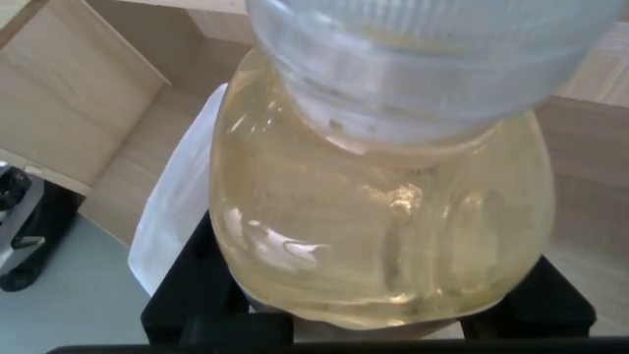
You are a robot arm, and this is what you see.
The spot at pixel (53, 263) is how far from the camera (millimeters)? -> The depth is 1553 mm.
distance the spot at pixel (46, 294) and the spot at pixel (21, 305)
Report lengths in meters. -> My estimate is 0.135 m.
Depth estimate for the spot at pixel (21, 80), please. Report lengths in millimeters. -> The camera is 535 mm from the spot at pixel (21, 80).
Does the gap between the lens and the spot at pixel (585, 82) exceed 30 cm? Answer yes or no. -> yes
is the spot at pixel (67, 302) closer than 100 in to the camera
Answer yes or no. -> yes
